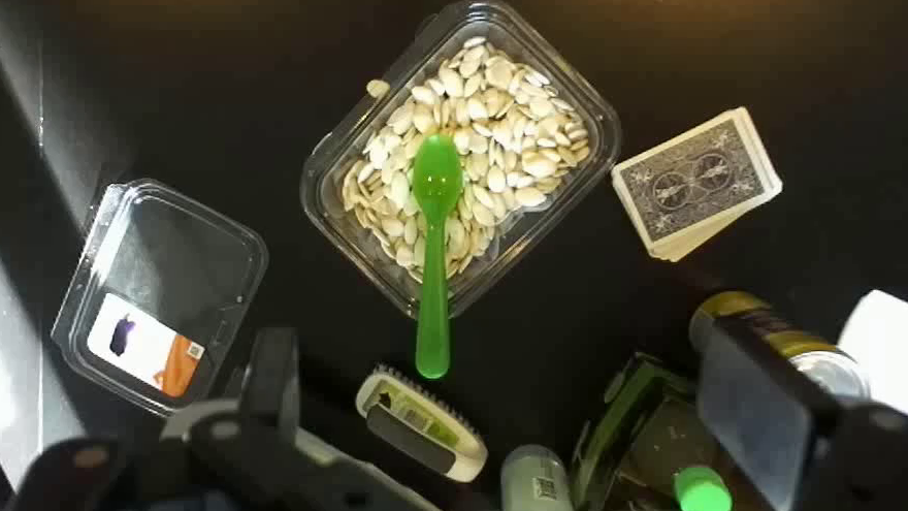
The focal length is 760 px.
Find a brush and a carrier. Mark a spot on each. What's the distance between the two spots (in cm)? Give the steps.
Brush: pixel (425, 420), depth ≈ 55.2 cm
Carrier: pixel (538, 483), depth ≈ 50.7 cm
Offset across the image ≈ 7.9 cm
Depth offset = 55.2 - 50.7 = 4.5 cm
Distance = √(offset across the image² + depth offset²) = √(7.9² + 4.5²) = 9.1 cm
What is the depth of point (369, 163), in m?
0.56
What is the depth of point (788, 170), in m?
0.51
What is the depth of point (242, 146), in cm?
57.3
